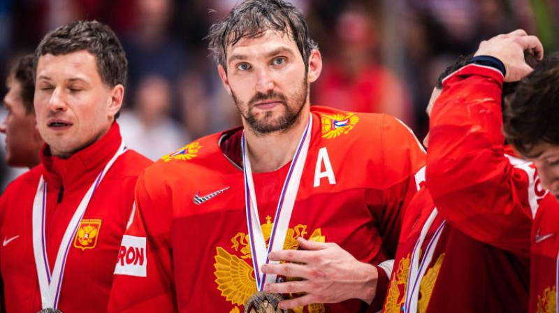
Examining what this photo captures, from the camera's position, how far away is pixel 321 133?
21.3 feet

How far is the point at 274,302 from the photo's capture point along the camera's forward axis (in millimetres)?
5715

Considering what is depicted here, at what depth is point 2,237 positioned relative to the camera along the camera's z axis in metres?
7.34

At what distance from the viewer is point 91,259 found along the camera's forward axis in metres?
6.71

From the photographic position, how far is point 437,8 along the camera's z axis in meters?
13.5

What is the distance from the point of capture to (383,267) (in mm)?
5879

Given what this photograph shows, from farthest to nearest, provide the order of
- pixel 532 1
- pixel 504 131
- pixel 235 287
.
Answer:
pixel 532 1
pixel 235 287
pixel 504 131

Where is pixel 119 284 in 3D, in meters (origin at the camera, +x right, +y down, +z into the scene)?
(-0.64, 0.51, 6.20)

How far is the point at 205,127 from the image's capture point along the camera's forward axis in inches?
536

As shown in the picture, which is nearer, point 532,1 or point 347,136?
point 347,136

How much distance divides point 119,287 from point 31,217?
3.91 feet

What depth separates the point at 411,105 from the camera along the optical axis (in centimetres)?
1290

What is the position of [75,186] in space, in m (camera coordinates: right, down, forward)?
(-0.95, 0.14, 7.15)

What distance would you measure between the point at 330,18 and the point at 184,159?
280 inches

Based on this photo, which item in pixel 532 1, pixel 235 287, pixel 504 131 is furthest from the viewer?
pixel 532 1

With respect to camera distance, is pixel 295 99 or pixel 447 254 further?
pixel 295 99

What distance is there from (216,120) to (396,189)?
24.7 ft

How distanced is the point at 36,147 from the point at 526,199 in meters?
4.28

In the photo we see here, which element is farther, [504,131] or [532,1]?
[532,1]

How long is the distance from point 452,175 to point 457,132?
149 millimetres

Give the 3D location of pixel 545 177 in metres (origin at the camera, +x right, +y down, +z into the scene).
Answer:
(0.71, 0.06, 4.10)

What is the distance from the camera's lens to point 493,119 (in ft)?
15.0

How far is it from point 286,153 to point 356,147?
0.31 metres
